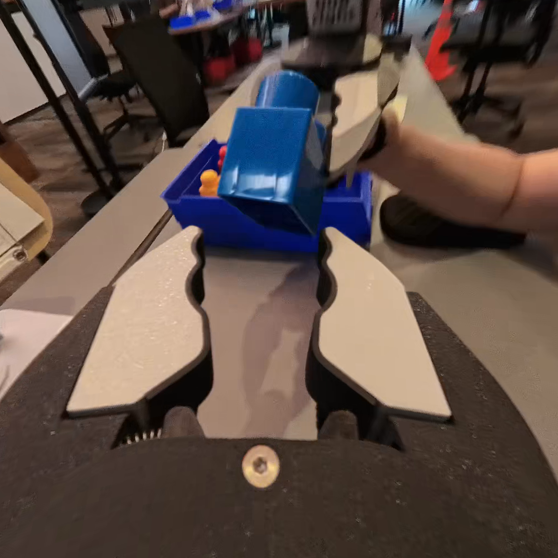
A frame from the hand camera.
Which has more distance from the camera: the grey table at (494, 339) or the blue bin at (235, 227)? Reply in plain English.
For the blue bin at (235, 227) versus the grey table at (494, 339), the deeper object is the blue bin.
Is it the case that point (272, 112) is closer to the camera than point (468, 92)? Return a boolean.
true
Pick the nearer of the block at (271, 167) and point (152, 414). Reply in plain English.
Comparing how far the block at (271, 167) and point (152, 414) are from the camera, the nearer is point (152, 414).
